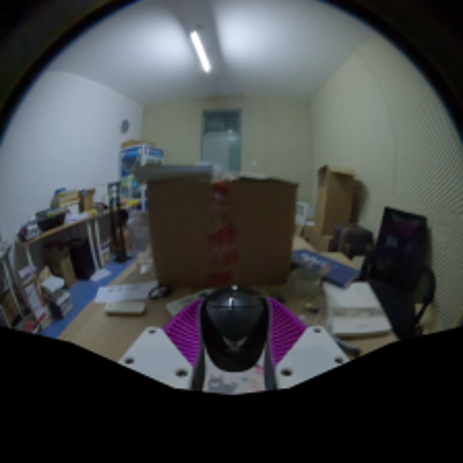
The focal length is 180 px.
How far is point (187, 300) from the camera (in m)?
0.436
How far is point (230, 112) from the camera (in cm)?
336.0
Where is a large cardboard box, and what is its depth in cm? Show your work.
Pixel: (242, 234)
Edge pixels: (150, 231), (291, 234)
Apparent span = sqrt((291 - 150)^2 + (234 - 231)^2) = 141 px
Real span ≈ 40.0 cm
Depth = focal length * real span / apparent span = 180 * 40.0 / 141 = 51.1 cm
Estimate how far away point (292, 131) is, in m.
3.346
